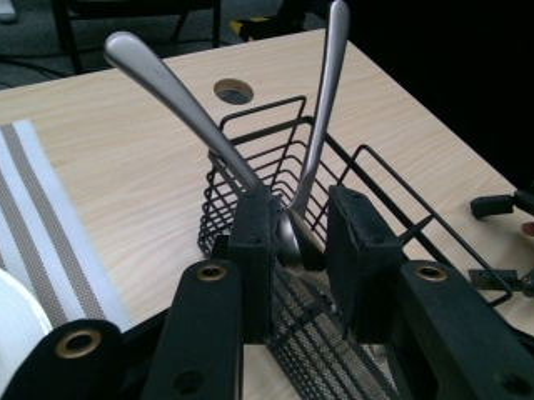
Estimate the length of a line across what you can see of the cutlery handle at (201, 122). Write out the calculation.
Actual span: about 10.0 cm
Edges: (109, 37), (255, 171)
Span in the image = sqrt((255 - 109)^2 + (171 - 37)^2) = 198 px
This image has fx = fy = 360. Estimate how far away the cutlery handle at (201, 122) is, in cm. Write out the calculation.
Depth = focal length * actual span / span in the image = 360 * 10.0 / 198 = 18.2 cm
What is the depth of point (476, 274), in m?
0.342
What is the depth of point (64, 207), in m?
0.308
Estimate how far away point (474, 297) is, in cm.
6.3
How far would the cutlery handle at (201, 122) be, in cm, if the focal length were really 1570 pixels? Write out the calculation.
Depth = focal length * actual span / span in the image = 1570 * 10.0 / 198 = 79.3 cm
